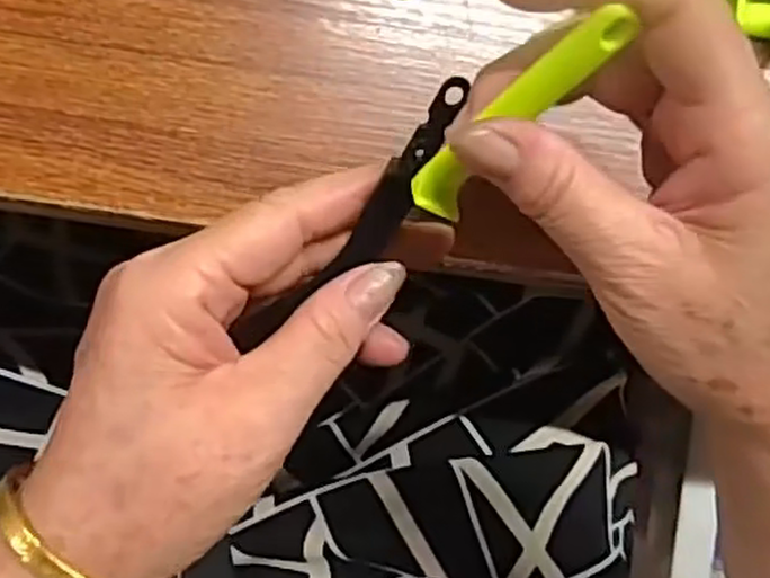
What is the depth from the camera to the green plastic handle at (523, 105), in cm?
22.8
